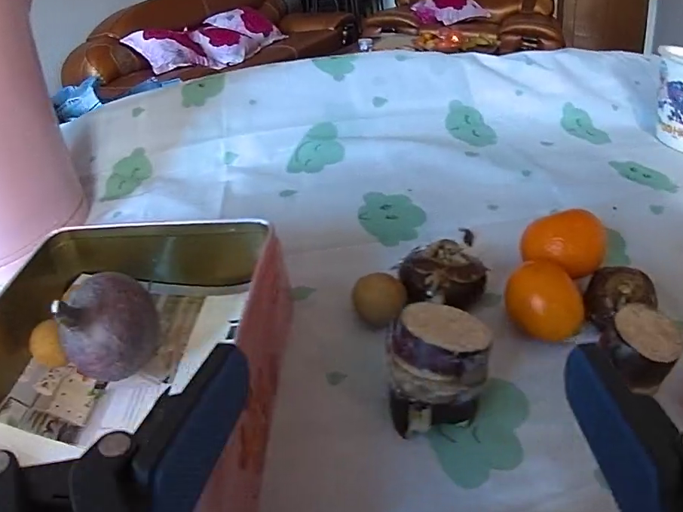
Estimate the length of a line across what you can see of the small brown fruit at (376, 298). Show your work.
Actual size ~ 2.5 cm
Endpoints: (359, 316), (396, 279)
Apparent size = sqrt((396 - 359)**2 + (316 - 279)**2) = 52 px
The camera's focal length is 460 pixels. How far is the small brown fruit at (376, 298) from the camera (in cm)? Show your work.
Depth = focal length * actual size / apparent size = 460 * 2.5 / 52 = 22.1 cm
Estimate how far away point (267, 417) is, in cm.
16.9
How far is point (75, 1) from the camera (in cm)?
194.4
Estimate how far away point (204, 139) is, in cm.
38.0
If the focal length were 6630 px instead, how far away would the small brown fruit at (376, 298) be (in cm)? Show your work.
Depth = focal length * actual size / apparent size = 6630 * 2.5 / 52 = 318.8 cm
